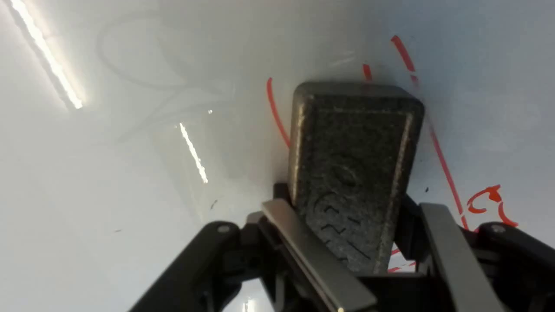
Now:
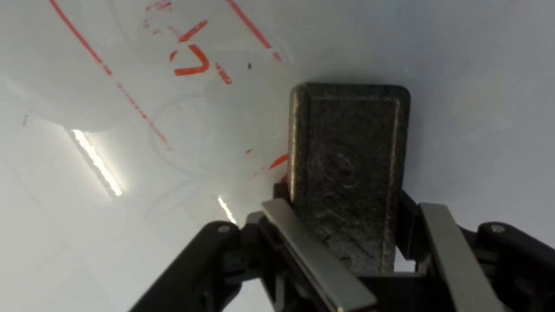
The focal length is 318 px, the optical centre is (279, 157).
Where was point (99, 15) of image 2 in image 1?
hidden
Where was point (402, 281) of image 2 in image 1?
on the gripper
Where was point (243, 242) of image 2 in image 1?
on the gripper
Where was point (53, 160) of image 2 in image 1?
hidden
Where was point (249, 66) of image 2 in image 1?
[425, 191]
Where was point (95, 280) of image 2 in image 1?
out of view
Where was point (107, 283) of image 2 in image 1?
out of view
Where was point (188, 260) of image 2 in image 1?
on the gripper
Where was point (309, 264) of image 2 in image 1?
on the gripper
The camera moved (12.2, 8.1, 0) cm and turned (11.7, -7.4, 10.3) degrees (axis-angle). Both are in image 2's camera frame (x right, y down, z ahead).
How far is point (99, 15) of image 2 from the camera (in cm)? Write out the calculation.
Match in image 1: hidden, so can't triangulate
Estimated depth ≈ 15.2 cm
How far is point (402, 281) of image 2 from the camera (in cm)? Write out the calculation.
Match in image 1: it moves with the camera, so can't triangulate
Estimated depth ≈ 9.1 cm
